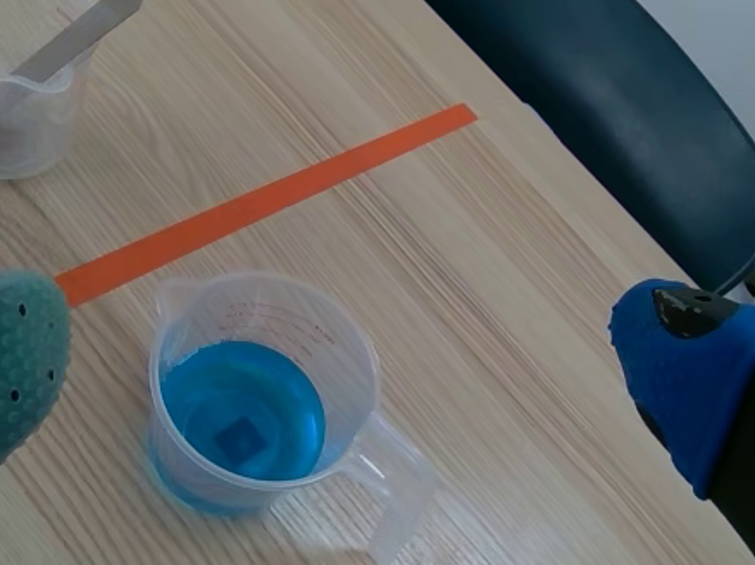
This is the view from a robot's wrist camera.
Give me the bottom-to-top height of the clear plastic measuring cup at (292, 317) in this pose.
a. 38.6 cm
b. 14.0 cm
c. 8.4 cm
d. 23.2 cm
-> c. 8.4 cm
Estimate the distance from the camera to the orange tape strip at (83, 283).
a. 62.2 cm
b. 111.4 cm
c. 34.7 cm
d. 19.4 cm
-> c. 34.7 cm
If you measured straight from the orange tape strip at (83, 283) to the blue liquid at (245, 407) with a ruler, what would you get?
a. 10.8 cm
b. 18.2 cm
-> a. 10.8 cm
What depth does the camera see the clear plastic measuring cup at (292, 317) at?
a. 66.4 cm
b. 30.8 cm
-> b. 30.8 cm
